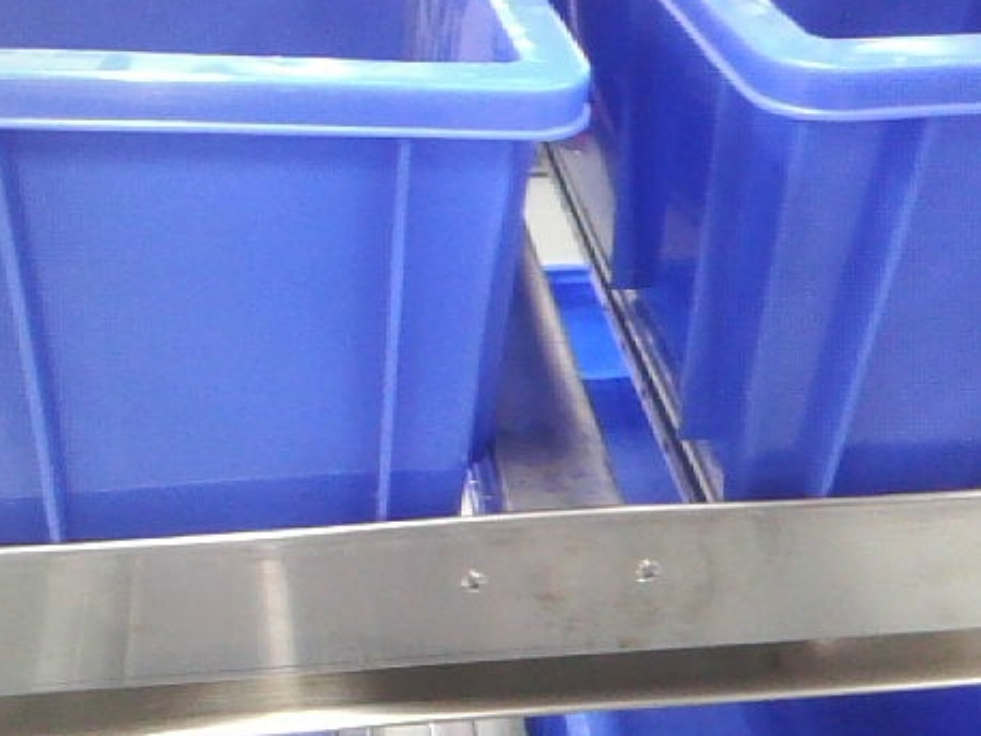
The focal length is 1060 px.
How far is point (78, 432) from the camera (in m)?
0.315
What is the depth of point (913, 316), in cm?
31.9
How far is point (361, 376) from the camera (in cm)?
31.7
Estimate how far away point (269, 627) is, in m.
0.349
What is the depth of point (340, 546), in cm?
33.1
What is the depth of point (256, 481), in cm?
33.6
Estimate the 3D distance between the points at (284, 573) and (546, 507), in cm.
8.6
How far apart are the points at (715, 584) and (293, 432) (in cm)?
15.2
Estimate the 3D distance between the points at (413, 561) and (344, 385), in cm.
6.5
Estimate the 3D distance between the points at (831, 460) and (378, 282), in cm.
16.0
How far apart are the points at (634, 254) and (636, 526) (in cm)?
14.7
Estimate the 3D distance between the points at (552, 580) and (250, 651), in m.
0.104
